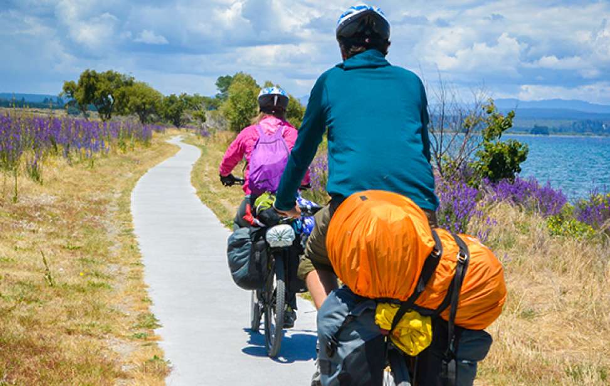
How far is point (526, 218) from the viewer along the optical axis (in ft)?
39.5

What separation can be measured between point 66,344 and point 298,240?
6.61 ft

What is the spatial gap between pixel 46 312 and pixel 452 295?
4.87 m

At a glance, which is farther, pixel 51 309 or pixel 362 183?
pixel 51 309

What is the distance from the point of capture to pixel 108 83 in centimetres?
6297

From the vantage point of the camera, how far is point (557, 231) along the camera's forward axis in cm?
1105

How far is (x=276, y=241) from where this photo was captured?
17.4 ft

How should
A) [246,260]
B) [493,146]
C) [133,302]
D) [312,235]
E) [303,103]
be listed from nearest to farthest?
[312,235], [246,260], [133,302], [493,146], [303,103]

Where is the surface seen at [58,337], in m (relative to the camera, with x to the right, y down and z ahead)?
(-2.04, 1.19, 5.70)

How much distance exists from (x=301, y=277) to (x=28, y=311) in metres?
3.91

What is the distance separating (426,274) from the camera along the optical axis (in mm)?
2637

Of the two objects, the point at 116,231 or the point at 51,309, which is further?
the point at 116,231

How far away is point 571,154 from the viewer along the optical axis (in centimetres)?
4909

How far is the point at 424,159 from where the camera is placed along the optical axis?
313 cm

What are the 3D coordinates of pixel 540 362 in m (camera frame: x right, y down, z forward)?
(1.82, 1.30, 5.31)

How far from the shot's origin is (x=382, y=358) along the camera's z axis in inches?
109

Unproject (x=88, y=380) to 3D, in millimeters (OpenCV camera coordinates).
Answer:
(-1491, 1292, 4750)

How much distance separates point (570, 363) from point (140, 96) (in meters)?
67.9

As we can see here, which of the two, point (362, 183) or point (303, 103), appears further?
point (303, 103)

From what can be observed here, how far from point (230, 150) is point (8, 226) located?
20.2 feet

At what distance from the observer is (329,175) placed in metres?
3.16

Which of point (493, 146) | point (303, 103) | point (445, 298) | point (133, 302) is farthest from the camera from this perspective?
point (303, 103)

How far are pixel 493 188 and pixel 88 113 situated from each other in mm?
54364
